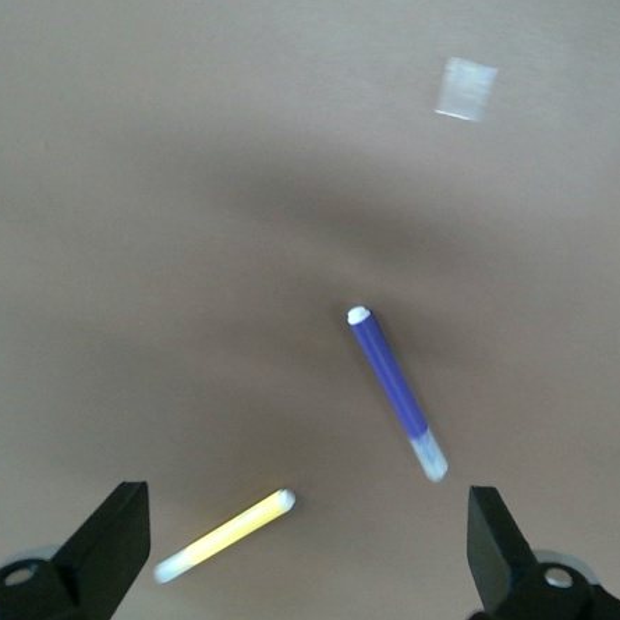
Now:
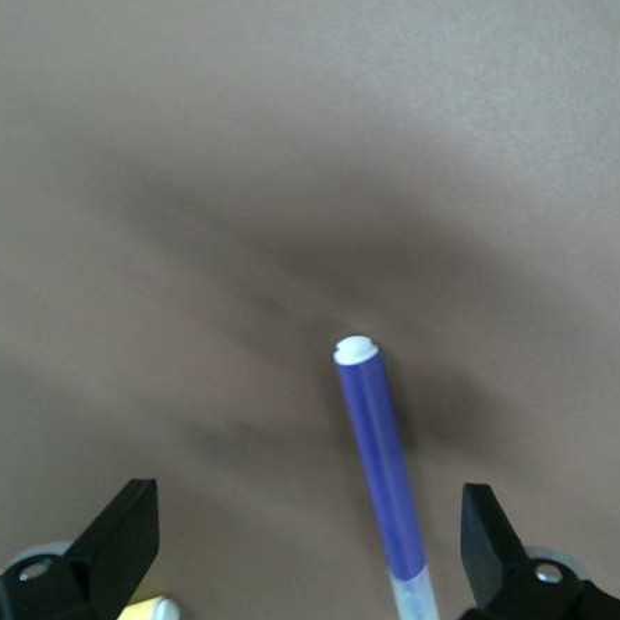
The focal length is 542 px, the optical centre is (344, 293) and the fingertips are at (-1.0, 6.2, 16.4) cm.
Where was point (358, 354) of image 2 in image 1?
[360, 318]
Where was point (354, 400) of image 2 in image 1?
[363, 343]
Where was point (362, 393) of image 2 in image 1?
[368, 340]
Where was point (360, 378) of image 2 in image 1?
[364, 331]
